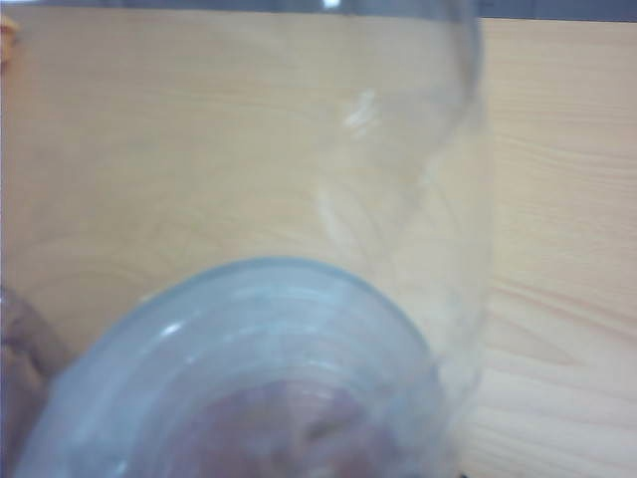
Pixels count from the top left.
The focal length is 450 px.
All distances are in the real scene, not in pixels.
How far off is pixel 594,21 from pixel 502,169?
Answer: Approx. 23 cm.
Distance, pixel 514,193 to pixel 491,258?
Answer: Approx. 5 cm.
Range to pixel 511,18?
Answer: Approx. 42 cm.
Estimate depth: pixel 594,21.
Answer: Approx. 40 cm.
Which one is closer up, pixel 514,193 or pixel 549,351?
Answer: Pixel 549,351.
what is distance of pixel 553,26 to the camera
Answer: Approx. 40 cm.
